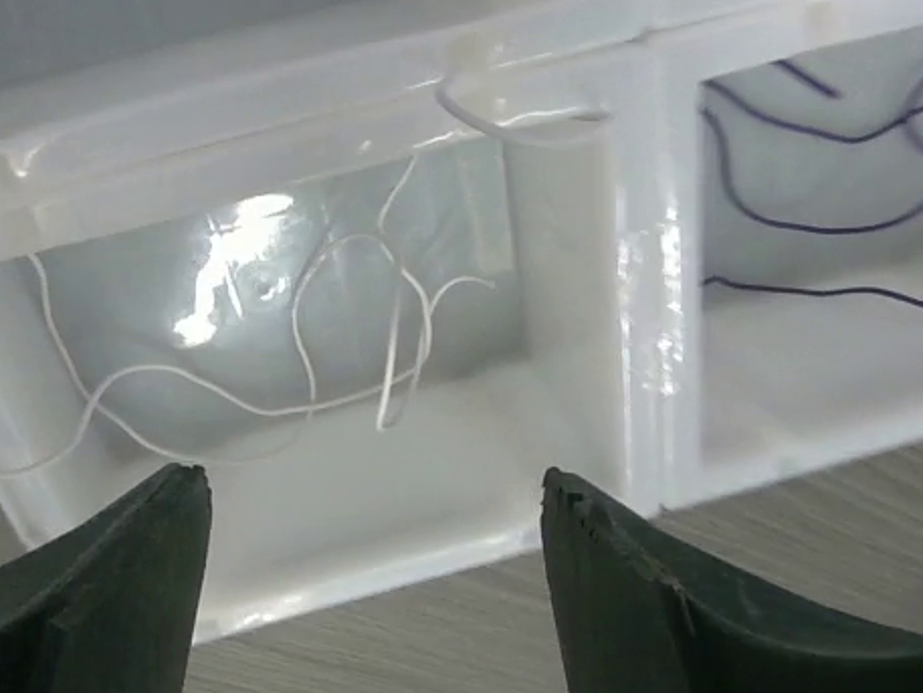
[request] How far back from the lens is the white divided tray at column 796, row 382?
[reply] 23.1 cm
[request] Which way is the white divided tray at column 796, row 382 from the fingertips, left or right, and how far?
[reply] Right 12.3 cm
